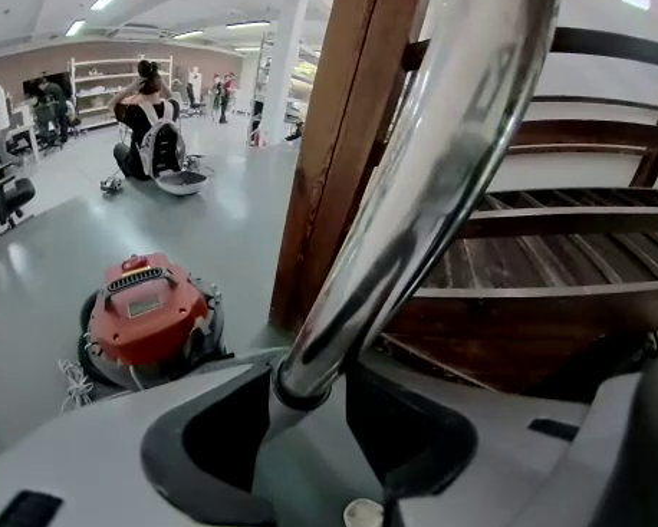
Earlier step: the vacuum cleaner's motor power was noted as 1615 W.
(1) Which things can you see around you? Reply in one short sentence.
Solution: I can see a red vacuum cleaner, a shiny metal tube, a wooden post, wooden stairs, shelves, chairs and several people.
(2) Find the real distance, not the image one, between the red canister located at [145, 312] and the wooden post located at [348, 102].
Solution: 54.5 cm
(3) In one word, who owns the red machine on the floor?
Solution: Unknown
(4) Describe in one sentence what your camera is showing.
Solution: A shiny metal tube held in the gripper rises past a wooden post and stairs, with a red vacuum cleaner on the grey floor and people in the large room behind.
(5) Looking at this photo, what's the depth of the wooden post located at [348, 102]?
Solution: 36.6 cm
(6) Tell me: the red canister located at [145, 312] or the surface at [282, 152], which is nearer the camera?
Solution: the red canister located at [145, 312]
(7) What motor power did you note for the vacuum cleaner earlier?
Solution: 1615 W
